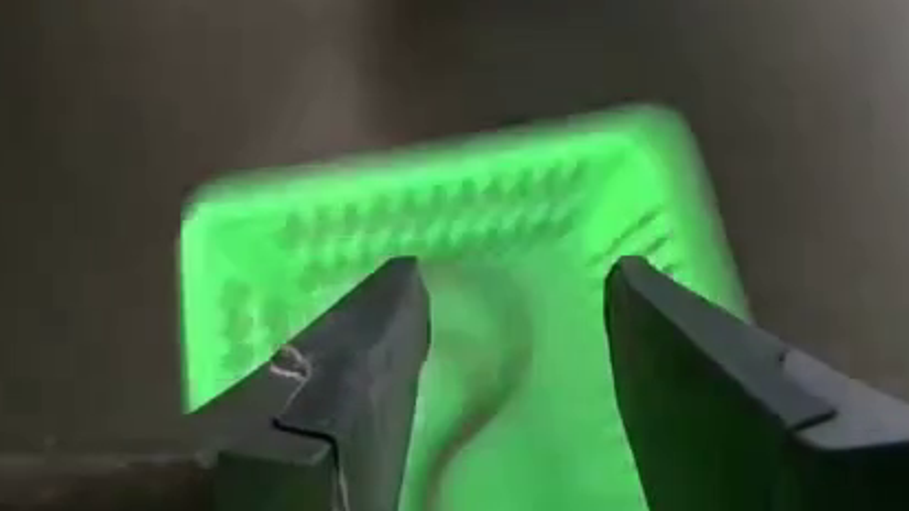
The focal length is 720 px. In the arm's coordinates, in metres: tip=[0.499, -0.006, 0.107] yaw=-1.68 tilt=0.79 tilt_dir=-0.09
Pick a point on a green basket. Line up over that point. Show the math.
Green basket: pixel (518, 208)
Going straight down, the gripper lands at: (508, 397)
Offset right in the picture ≈ 0.003 m
Offset up in the picture ≈ 0.047 m
Picture right, in the arm's axes = (cos(yaw), sin(yaw)) = (cos(-1.68), sin(-1.68)) = (-0.109, -0.994)
Picture up, in the arm's axes = (-sin(yaw), cos(yaw)) = (0.994, -0.109)
Move = offset right · picture right + offset up · picture up = 0.003 · (-0.109, -0.994) + 0.047 · (0.994, -0.109) = (0.046, -0.008) m
Target = tip + move = (0.499, -0.006) + (0.046, -0.008) = (0.545, -0.014) m
Distance to move = √(0.046² + (-0.008)²) = 0.047 m
Lined up already (within 0.02 m)? 0.047 ≥ 0.02, so no
